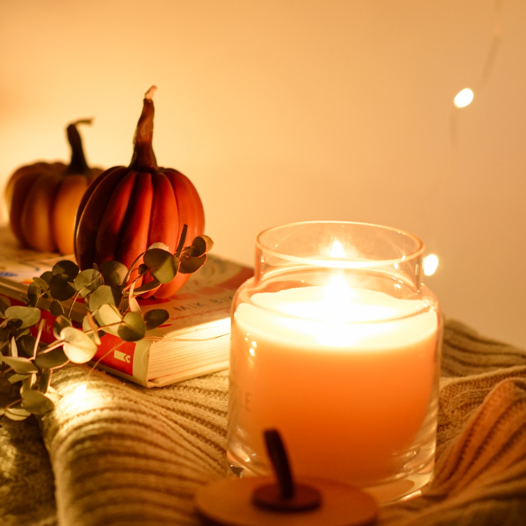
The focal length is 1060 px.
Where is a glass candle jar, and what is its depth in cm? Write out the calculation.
Position in the image: (337, 357)
Opposite edges: (323, 221), (349, 483)
Apparent size = sqrt((349 - 323)^2 + (483 - 221)^2) = 263 px
Physical size ≈ 10.9 cm
Depth = focal length * physical size / apparent size = 1060 * 10.9 / 263 = 43.9 cm
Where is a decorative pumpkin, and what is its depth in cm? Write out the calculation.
Position in the image: (137, 208)
Opposite edges: (120, 261), (155, 86)
Apparent size = sqrt((155 - 120)^2 + (261 - 86)^2) = 178 px
Physical size ≈ 9.2 cm
Depth = focal length * physical size / apparent size = 1060 * 9.2 / 178 = 54.8 cm
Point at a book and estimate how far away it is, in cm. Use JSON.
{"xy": [12, 271], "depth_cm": 61.4}
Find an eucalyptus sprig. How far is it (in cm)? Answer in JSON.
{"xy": [27, 344], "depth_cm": 48.9}
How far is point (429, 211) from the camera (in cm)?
71.1
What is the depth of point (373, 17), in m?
0.701
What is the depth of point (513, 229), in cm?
67.3
